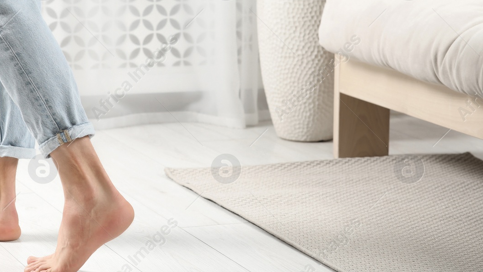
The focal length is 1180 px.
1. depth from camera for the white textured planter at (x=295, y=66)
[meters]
Roughly 3.352 meters.
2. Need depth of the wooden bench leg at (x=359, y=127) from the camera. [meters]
Roughly 3.182 meters.
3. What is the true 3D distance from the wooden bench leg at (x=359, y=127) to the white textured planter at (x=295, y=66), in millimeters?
Roughly 280 millimeters.
